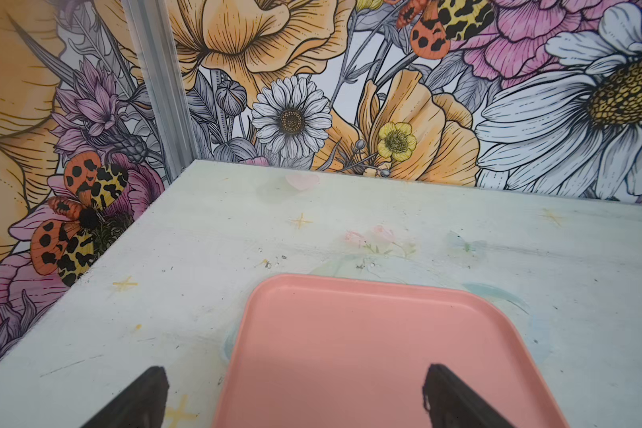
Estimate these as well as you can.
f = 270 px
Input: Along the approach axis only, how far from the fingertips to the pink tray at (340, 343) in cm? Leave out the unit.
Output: 9.7
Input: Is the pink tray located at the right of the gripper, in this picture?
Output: Yes
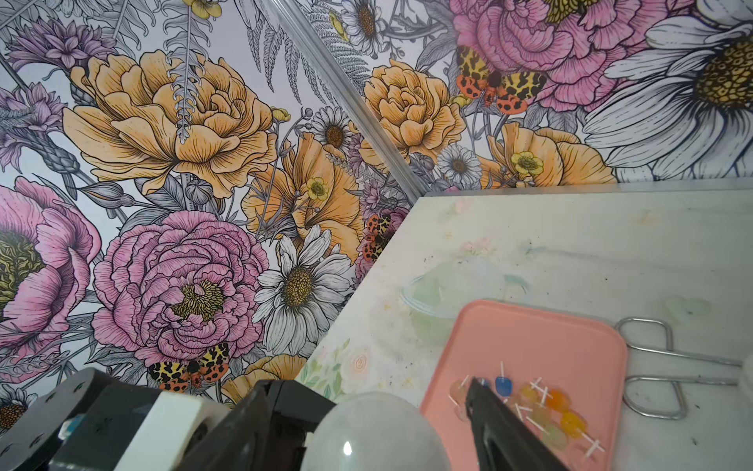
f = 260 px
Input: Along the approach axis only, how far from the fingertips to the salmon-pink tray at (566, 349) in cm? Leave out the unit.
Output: 19.5
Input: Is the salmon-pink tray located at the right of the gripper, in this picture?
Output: Yes
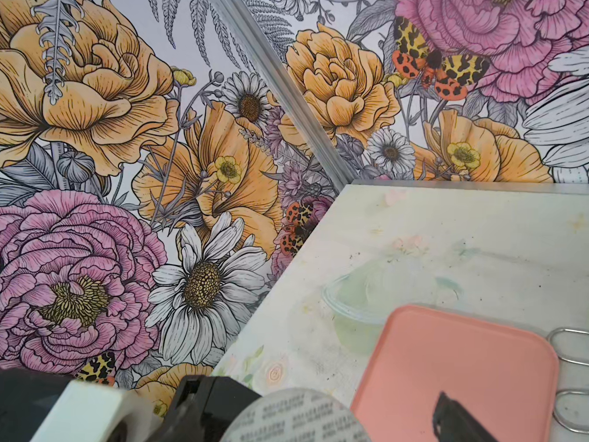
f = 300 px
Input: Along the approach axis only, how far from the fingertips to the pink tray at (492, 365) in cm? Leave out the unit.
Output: 20.8
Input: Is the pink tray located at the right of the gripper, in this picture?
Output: Yes
